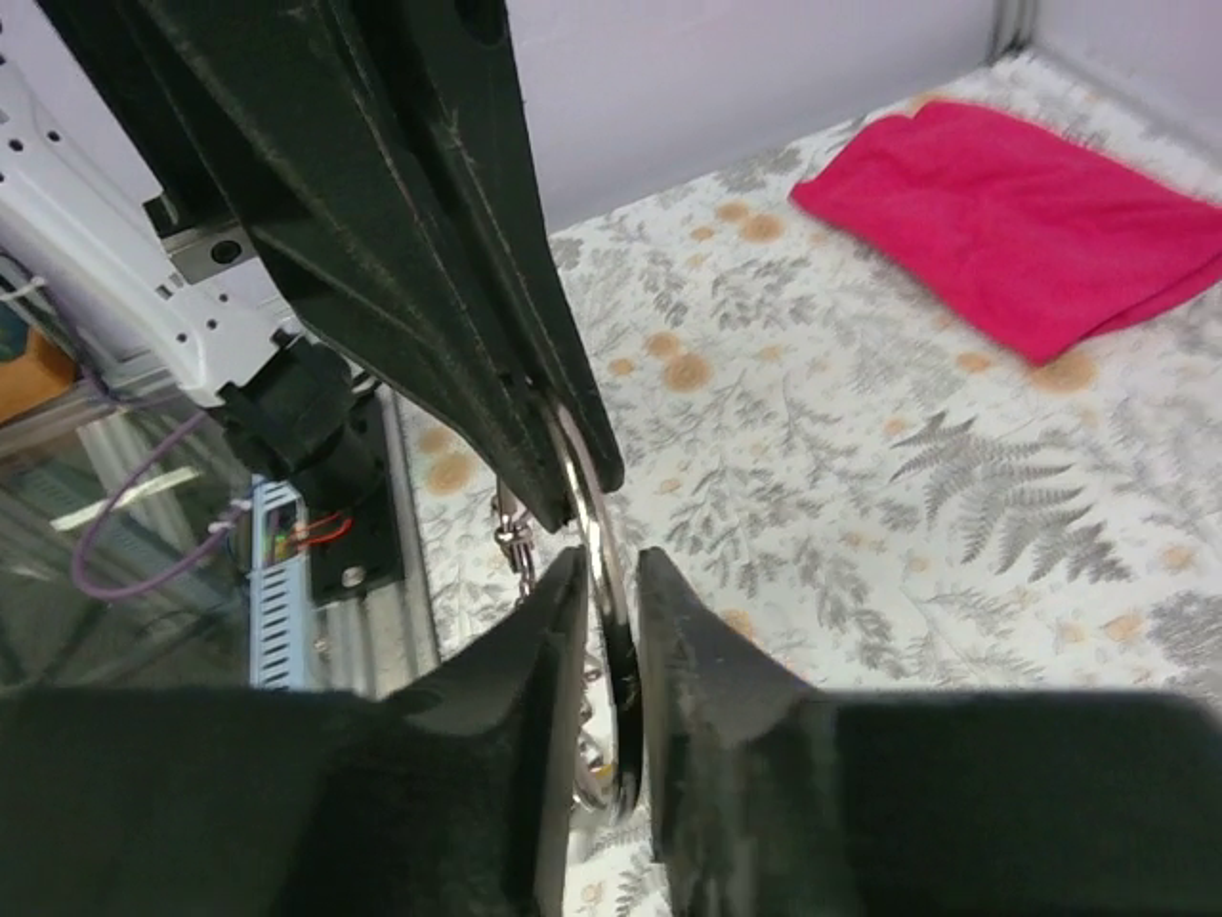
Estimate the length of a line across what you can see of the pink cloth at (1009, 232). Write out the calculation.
Actual span ≈ 29.2 cm
Opposite edges: (839, 156), (1172, 305)
Span in the image = sqrt((1172 - 839)^2 + (305 - 156)^2) = 365 px
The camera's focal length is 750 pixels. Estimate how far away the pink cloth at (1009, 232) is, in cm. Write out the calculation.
Distance = focal length * actual span / span in the image = 750 * 29.2 / 365 = 60.0 cm
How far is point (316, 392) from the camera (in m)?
0.487
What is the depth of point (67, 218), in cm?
38.4
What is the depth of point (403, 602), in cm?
52.3
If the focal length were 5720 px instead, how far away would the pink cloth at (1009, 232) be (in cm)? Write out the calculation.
Distance = focal length * actual span / span in the image = 5720 * 29.2 / 365 = 457.6 cm
